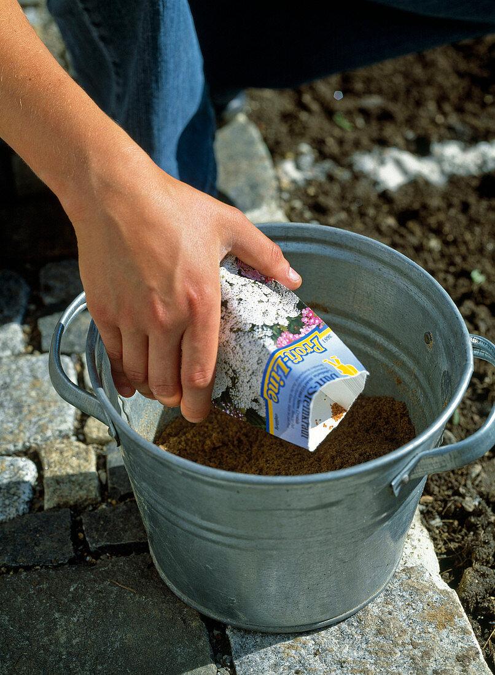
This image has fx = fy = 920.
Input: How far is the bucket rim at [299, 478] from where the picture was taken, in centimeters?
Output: ~51.1 centimeters
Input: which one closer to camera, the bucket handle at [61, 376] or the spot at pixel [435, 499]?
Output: the bucket handle at [61, 376]
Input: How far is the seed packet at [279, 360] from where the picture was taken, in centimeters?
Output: ~58.1 centimeters
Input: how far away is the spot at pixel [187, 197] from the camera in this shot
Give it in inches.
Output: ~21.8 inches
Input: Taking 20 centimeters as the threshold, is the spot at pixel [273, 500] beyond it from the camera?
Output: yes
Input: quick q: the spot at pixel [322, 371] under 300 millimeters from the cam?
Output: no
